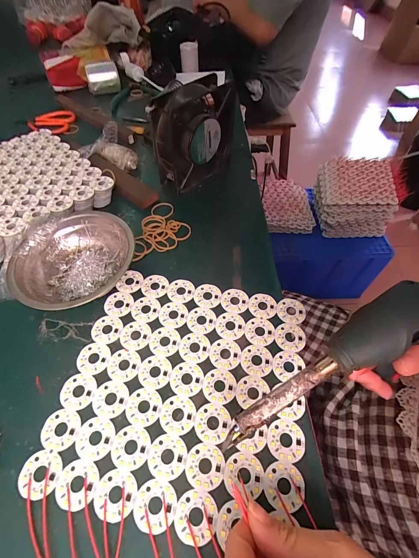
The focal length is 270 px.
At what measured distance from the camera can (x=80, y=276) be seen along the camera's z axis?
1.025ft

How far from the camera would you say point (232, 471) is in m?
0.213

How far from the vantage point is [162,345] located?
0.271 meters

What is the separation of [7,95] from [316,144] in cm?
243.4

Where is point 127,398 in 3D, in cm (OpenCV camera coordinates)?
(-7.3, 10.7, 24.2)

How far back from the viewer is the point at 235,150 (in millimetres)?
450

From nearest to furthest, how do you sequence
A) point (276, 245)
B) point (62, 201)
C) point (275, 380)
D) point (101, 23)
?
point (275, 380) < point (62, 201) < point (101, 23) < point (276, 245)

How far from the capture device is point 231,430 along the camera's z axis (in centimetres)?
22.8

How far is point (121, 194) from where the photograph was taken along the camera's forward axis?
1.297ft

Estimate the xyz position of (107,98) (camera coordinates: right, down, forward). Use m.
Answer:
(-0.220, -0.390, 0.584)

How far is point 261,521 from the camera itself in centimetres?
17.1

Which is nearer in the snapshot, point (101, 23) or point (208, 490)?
point (208, 490)

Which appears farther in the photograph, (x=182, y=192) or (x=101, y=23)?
(x=101, y=23)

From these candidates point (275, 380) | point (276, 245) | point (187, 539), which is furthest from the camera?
point (276, 245)

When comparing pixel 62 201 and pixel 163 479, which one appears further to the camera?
pixel 62 201

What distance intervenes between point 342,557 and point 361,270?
1.042m

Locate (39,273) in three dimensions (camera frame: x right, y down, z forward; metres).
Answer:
(-0.191, -0.006, 0.304)

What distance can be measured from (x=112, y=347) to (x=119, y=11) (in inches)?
26.49

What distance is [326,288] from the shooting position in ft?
3.667

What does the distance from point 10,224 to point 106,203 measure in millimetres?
119

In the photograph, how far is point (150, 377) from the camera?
0.253 metres

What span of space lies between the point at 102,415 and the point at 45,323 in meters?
0.118

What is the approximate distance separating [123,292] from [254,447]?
0.199 m
